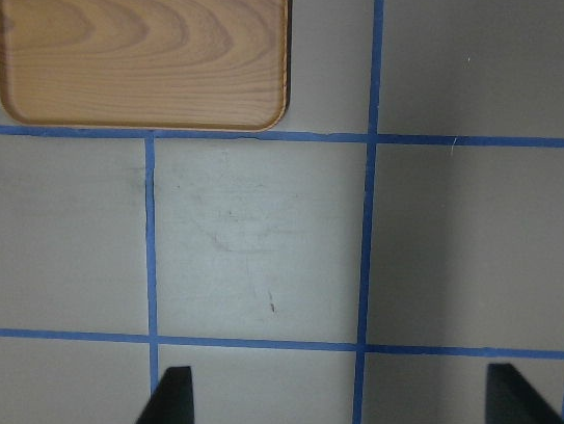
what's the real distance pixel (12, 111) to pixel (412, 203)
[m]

around 0.446 metres

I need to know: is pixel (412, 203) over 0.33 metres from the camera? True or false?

true

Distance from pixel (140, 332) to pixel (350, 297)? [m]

around 0.246 metres

